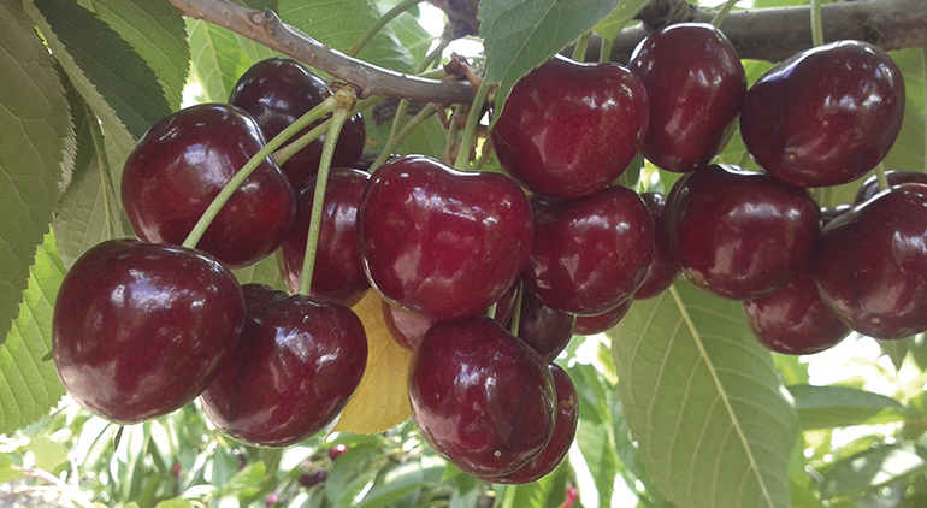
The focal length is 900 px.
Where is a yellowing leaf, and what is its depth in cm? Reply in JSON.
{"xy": [378, 377], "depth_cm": 17.7}
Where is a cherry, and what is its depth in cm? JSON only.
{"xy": [143, 326], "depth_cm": 11.6}
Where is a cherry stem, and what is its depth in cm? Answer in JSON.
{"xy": [322, 183], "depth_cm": 13.5}
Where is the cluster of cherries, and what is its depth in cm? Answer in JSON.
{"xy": [499, 247], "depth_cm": 12.9}
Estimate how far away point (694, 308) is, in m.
0.224
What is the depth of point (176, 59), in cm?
17.1
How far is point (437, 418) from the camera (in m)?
0.131
